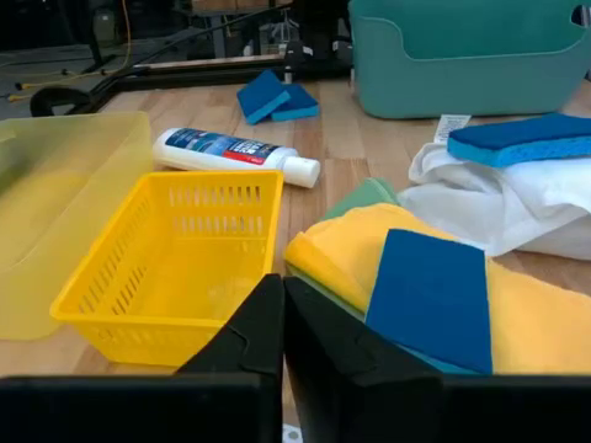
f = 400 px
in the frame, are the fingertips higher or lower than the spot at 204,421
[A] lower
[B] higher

[B] higher

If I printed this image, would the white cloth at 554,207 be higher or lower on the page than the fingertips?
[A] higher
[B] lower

[A] higher

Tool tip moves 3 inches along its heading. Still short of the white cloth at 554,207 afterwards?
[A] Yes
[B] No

[A] Yes

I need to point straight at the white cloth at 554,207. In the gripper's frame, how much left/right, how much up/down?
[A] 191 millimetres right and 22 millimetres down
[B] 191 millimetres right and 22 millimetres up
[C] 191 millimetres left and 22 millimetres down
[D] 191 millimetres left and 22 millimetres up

[A] 191 millimetres right and 22 millimetres down

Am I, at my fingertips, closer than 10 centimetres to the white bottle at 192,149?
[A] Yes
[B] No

[B] No

